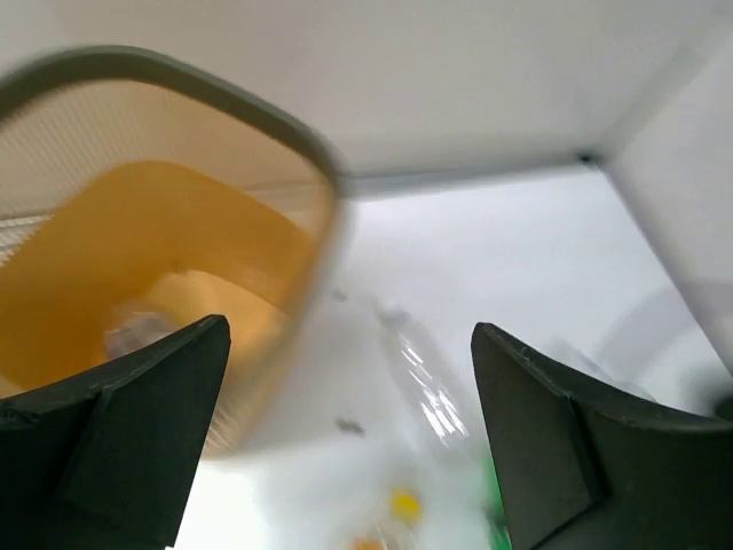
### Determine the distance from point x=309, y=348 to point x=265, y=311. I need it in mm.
72 millimetres

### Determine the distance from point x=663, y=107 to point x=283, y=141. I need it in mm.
674 millimetres

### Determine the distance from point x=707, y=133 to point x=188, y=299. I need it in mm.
757 millimetres

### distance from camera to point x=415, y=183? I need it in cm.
71.3 centimetres

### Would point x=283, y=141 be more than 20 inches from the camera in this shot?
nope

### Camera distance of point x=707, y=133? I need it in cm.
64.7 centimetres

